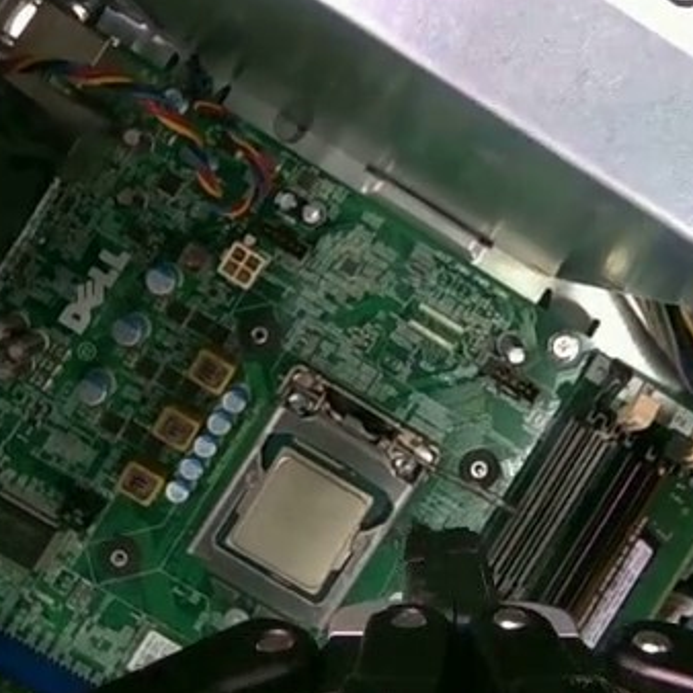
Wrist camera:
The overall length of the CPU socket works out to 6.3 centimetres.
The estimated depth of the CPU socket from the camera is 22.9 centimetres.
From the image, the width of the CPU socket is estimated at 4.4 centimetres.
